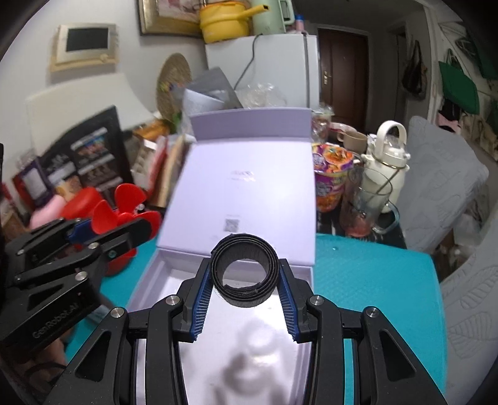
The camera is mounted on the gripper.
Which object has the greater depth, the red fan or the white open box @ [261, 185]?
white open box
